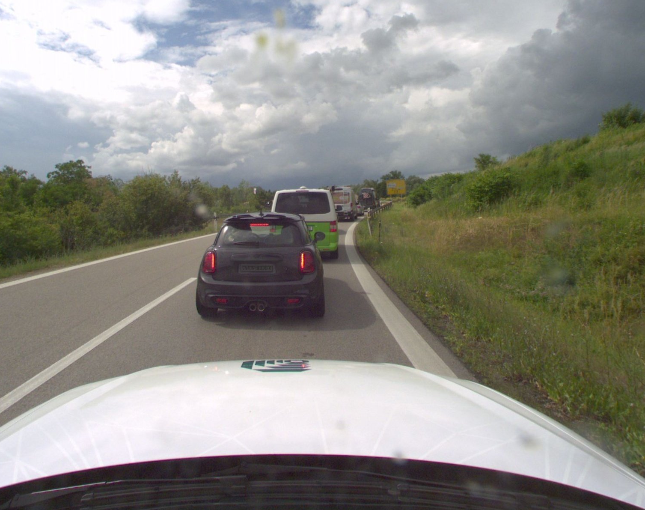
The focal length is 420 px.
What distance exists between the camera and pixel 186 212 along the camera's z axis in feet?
99.6

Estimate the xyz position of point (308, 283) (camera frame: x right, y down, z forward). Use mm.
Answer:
(-214, 338, 5416)

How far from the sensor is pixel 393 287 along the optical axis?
314 inches

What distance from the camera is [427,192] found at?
69176mm

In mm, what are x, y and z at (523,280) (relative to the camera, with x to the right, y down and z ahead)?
(3924, 436, 9018)

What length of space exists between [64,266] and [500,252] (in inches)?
441

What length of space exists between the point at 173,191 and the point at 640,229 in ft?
81.5

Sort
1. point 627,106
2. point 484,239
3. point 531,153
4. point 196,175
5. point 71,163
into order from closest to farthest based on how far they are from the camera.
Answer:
point 484,239
point 196,175
point 531,153
point 627,106
point 71,163

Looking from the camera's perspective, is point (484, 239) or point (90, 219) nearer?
point (484, 239)

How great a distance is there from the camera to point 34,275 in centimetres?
888

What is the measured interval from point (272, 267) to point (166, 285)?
336cm

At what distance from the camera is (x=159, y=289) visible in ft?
24.2

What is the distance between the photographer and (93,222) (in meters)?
22.6

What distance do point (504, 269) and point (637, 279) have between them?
2.81 m

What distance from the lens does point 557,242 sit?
10401 mm

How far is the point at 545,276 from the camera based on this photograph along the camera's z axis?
27.7ft

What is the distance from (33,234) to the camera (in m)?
16.2

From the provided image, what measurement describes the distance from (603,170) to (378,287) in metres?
14.9

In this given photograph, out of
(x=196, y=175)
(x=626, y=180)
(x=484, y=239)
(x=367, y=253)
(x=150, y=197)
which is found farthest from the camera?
(x=196, y=175)

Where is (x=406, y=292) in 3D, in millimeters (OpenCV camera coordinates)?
(1380, 597, 7541)

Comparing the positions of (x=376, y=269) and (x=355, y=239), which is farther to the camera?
(x=355, y=239)

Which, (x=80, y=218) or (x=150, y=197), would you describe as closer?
(x=80, y=218)

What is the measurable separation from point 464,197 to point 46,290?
28.5 meters
